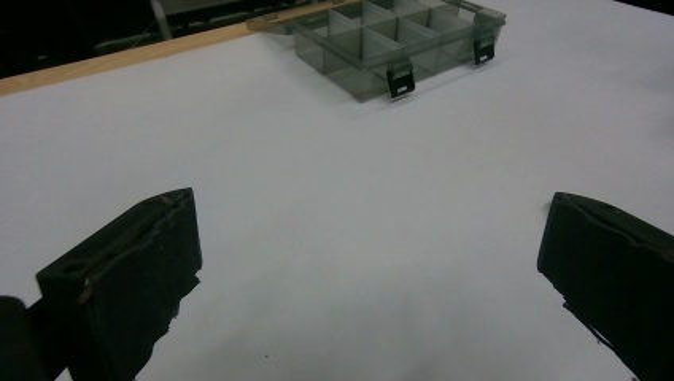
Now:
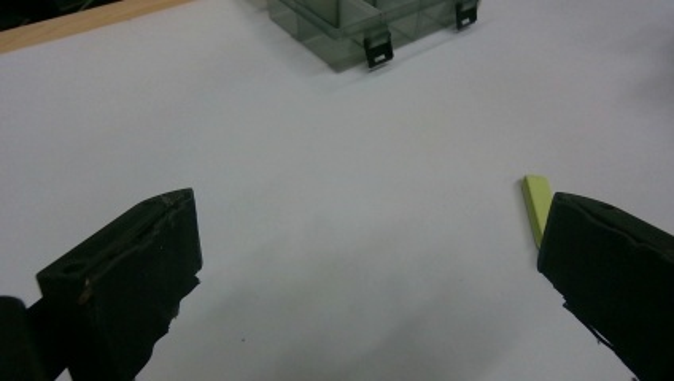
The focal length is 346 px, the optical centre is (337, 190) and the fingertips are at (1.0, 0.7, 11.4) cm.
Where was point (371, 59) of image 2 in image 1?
[393, 90]
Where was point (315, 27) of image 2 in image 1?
[341, 60]
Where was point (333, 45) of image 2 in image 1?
[357, 77]
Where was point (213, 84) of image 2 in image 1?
[241, 112]
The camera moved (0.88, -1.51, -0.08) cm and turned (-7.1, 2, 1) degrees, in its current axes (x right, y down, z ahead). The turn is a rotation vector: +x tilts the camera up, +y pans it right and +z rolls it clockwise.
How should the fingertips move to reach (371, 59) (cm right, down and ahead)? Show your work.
Same point in image 1: (393, 90)
Lens distortion: small
With the camera's turn undone = (393, 90) rotated by (7.1, -2, -1) degrees = (381, 41)
Parallax in y = 41 - 59 = -18 px
Pixels from centre = 41 - 190 = -149 px
Depth = (focal length * move down - pixels from centre * move ahead) / parallax = (346 * (-1.51) - (-149) * (-0.08)) / (-18) = (-522.46 - 11.92) / (-18) = -534.38 / (-18) = 29.7 cm
Right of the camera = (x - centre x) * depth / focal length = (371 - 337) * 29.7 / 346 = 2.9 cm
Down from the camera = (y - centre y) * depth / focal length = (59 - 190) * 29.7 / 346 = -11.2 cm
Offset = (right, down, depth) - fingertips = (2.9, -11.2, 29.7) - (1.0, 0.7, 11.4) = (1.9, -11.9, 18.3) cm
Between the fingers? no
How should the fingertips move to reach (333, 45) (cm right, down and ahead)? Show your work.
Same point in image 1: (357, 77)
Lens distortion: small
With the camera's turn undone = (357, 77) rotated by (7.1, -2, -1) degrees = (343, 27)
Parallax in y = 27 - 45 = -18 px
Pixels from centre = 27 - 190 = -163 px
Depth = (focal length * move down - pixels from centre * move ahead) / parallax = (346 * (-1.51) - (-163) * (-0.08)) / (-18) = (-522.46 - 13.04) / (-18) = -535.5 / (-18) = 29.8 cm
Right of the camera ≈ -0.4 cm
Down from the camera ≈ -12.6 cm
Offset = (right, down, depth) - fingertips = (-0.4, -12.6, 29.8) - (1.0, 0.7, 11.4) = (-1.4, -13.3, 18.4) cm
Between the fingers? no
